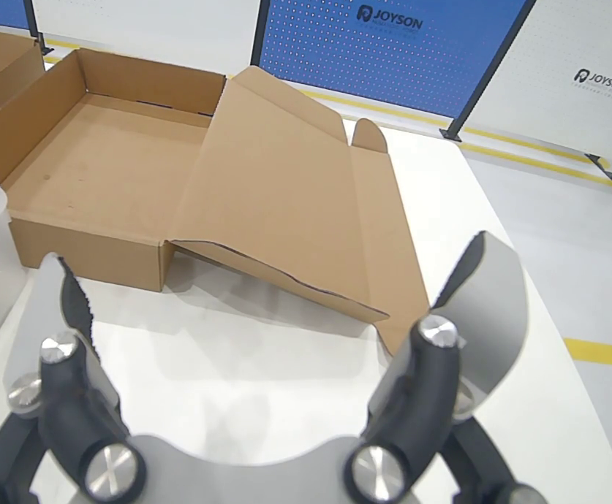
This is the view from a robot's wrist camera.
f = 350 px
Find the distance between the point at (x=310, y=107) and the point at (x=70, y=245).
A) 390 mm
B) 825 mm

A

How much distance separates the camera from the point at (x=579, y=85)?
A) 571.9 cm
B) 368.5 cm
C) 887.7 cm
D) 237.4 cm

D

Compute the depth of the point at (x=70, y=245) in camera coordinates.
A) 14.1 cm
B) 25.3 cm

B

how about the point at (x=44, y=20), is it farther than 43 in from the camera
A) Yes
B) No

A

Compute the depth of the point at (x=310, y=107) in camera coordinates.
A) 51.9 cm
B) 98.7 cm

A

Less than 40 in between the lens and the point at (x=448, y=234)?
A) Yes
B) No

A

